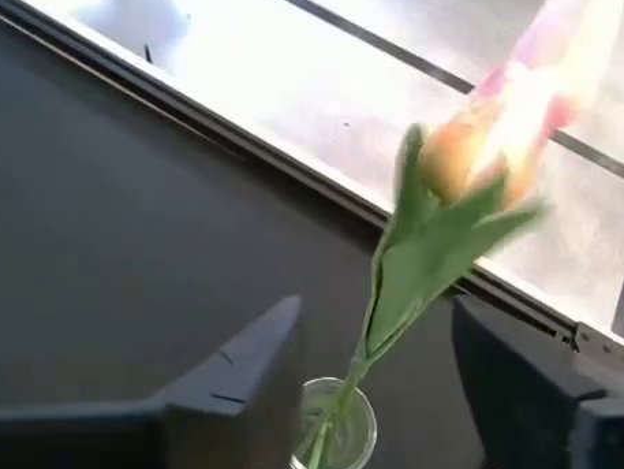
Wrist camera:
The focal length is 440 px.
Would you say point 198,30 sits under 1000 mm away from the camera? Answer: No.
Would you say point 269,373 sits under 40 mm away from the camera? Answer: No.
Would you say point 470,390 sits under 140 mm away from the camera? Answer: Yes.
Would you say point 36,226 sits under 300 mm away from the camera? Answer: No.
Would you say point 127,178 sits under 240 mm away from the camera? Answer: No.
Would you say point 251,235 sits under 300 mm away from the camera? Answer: No.
